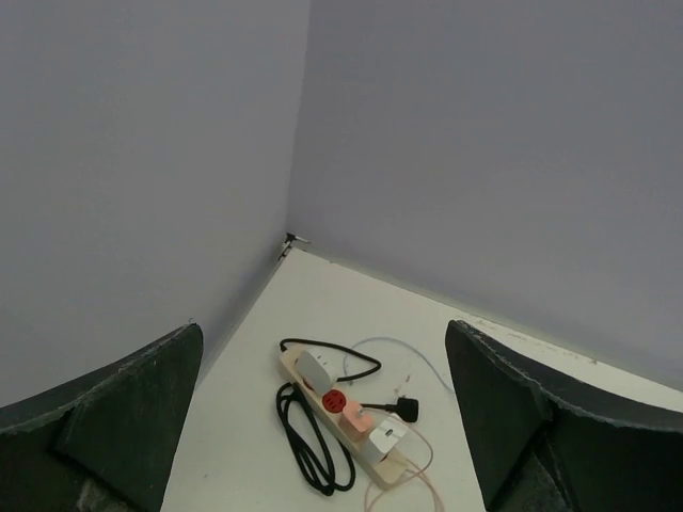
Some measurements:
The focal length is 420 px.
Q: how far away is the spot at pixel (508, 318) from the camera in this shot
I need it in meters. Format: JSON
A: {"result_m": 0.857}
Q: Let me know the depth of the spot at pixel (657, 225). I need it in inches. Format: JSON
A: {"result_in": 25.4}
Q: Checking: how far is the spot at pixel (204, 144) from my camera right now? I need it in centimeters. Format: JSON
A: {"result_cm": 48.1}
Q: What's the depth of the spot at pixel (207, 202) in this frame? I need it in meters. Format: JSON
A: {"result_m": 0.537}
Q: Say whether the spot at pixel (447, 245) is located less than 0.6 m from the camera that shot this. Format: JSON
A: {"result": false}
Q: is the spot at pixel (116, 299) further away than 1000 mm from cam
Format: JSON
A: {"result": false}
